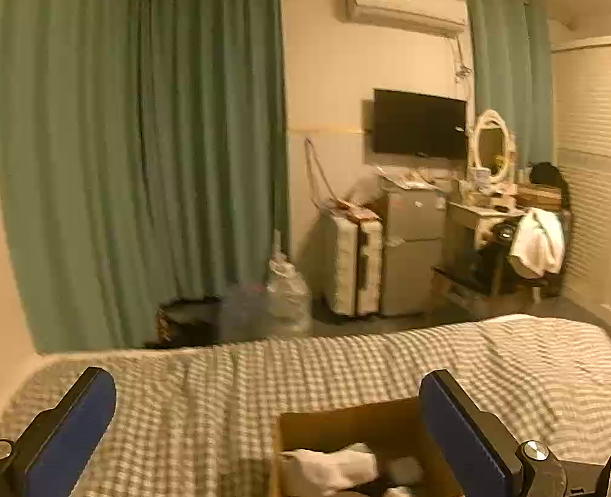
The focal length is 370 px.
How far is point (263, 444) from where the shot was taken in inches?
20.59

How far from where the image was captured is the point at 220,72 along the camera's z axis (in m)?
2.124

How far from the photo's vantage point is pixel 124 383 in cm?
59.4

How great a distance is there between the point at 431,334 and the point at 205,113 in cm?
192.9

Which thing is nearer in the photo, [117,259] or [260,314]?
[117,259]

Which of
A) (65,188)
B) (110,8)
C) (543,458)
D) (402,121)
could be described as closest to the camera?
(543,458)

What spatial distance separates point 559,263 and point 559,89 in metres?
2.018

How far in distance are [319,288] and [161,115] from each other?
158.2 cm

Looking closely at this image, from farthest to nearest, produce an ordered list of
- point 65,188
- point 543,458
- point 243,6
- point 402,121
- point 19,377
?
point 402,121 → point 243,6 → point 65,188 → point 19,377 → point 543,458

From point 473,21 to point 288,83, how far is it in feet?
5.211

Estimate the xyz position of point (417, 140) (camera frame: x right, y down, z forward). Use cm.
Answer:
(78.6, -74.5, 242.0)

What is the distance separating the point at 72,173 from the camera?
117.1 cm

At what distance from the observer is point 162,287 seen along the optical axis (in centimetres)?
231.4

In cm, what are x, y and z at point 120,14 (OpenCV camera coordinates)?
(-104.6, -141.2, 167.4)

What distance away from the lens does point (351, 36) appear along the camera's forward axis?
7.313 ft

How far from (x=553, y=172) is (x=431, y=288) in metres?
1.477

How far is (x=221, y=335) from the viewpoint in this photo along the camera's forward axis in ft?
6.578

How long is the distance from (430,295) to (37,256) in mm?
2171

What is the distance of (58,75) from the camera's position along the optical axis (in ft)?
3.349

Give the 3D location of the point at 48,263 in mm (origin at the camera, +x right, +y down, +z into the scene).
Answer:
(-834, 43, 1000)

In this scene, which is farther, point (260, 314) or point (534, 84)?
point (534, 84)

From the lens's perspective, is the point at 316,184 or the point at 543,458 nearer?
the point at 543,458

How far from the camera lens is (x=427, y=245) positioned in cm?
227.2
